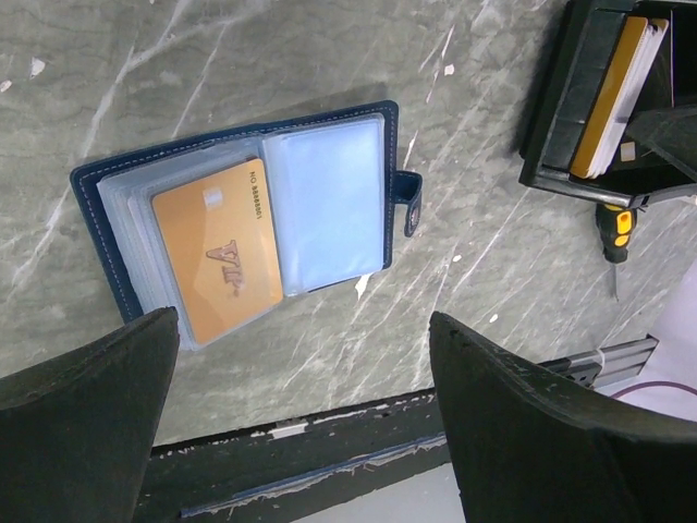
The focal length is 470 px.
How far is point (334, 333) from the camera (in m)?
0.328
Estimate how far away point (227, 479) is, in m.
0.342
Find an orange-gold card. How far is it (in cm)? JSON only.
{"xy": [215, 211], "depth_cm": 21.1}
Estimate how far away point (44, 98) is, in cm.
17.5
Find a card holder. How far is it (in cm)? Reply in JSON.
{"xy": [301, 173], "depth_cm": 23.4}
